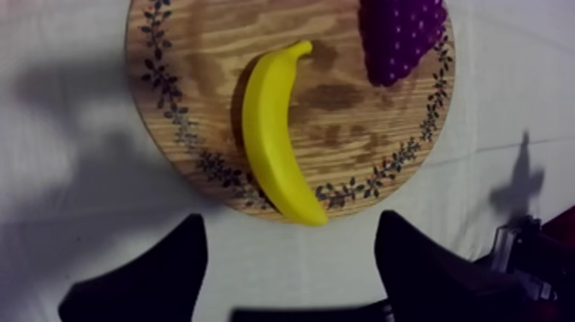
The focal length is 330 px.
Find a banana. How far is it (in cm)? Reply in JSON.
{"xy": [272, 160], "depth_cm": 25.3}
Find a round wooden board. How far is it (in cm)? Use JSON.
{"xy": [366, 128], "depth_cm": 31.6}
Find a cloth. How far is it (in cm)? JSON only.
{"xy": [97, 197], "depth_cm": 24.9}
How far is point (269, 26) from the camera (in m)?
0.277
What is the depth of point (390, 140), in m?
0.320
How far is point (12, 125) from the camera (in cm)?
21.3
